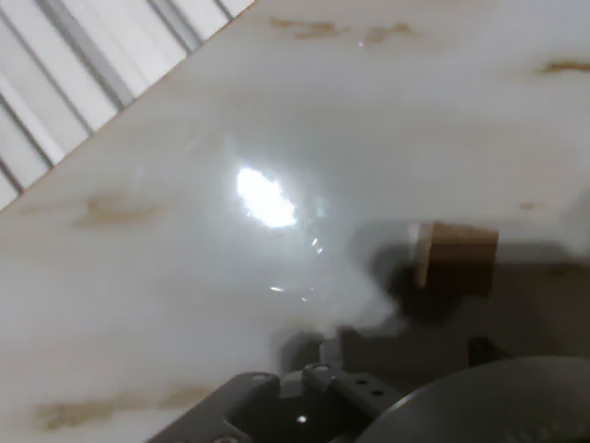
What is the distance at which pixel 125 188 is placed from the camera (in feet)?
0.920

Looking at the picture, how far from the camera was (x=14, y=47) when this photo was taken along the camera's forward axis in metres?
0.286

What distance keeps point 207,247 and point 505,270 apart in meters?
0.149

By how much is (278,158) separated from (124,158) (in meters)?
0.077

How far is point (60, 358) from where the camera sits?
0.279 metres

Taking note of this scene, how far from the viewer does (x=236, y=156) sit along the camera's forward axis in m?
0.279

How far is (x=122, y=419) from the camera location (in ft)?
0.909

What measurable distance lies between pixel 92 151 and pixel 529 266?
0.736 feet

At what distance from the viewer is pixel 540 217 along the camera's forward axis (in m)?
0.273

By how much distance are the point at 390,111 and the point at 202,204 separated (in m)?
0.105

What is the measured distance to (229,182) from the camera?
10.96 inches

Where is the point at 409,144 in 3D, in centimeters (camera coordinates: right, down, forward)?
(5.7, -3.8, 27.5)

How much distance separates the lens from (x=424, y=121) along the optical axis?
0.275 meters

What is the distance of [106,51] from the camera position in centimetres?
28.4

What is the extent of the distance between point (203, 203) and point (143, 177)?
33 millimetres

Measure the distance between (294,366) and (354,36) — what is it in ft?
0.546

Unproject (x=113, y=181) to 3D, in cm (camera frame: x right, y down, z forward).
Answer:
(-9.0, -2.0, 28.1)

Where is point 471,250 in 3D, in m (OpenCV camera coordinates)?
(0.078, 0.013, 0.244)
